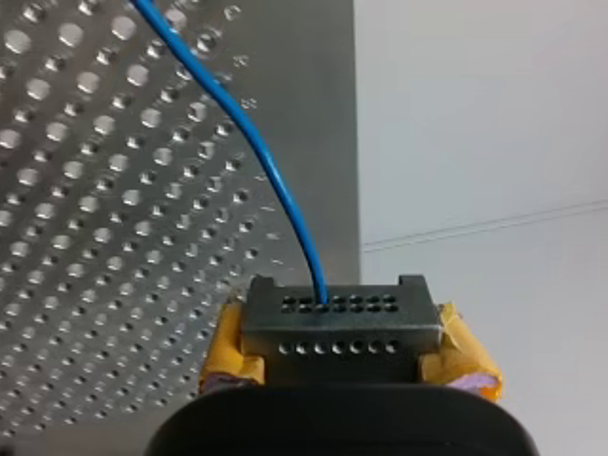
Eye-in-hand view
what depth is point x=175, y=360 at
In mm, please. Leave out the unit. 367
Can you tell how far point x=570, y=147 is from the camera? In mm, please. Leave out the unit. 1173
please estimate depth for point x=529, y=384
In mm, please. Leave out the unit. 972
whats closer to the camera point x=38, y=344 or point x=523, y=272 point x=38, y=344
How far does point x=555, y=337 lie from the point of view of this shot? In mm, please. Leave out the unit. 1040
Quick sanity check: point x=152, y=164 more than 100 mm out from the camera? yes
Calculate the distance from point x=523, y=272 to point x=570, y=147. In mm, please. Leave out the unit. 278
